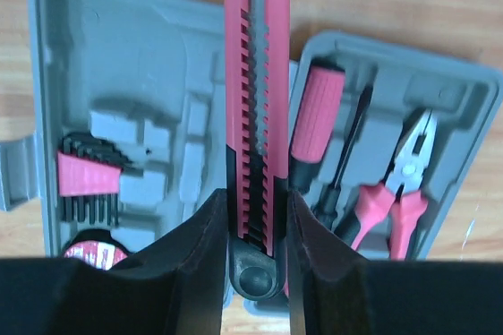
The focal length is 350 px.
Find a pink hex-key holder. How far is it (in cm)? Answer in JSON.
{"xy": [84, 171], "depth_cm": 20.2}
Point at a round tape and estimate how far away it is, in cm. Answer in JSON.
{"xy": [90, 252], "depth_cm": 22.2}
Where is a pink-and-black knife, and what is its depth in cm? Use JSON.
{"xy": [257, 77], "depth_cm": 12.8}
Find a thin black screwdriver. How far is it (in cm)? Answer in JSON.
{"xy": [348, 153], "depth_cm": 20.9}
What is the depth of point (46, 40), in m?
0.17
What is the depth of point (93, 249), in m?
0.22
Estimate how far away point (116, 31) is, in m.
0.18
